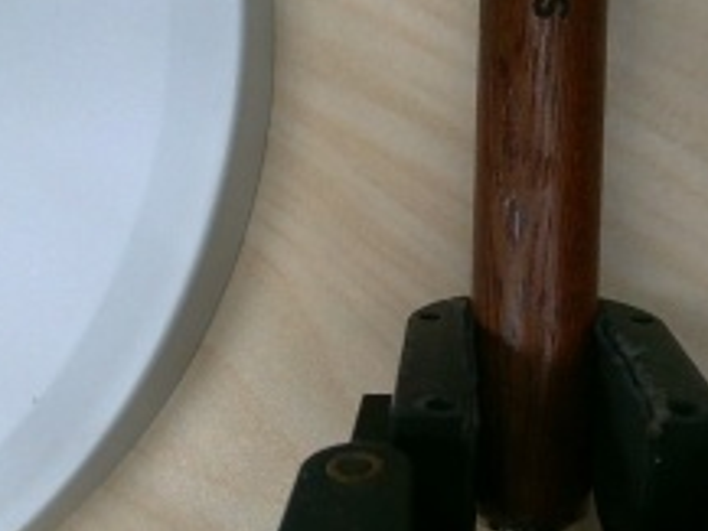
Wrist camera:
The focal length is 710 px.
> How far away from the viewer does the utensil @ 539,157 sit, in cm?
8.0 cm
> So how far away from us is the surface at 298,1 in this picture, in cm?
12.3 cm
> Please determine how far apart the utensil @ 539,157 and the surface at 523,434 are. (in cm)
3.2 cm
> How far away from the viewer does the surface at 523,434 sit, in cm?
8.0 cm
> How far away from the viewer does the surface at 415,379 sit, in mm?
75 mm
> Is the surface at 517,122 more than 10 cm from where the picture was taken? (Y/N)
N
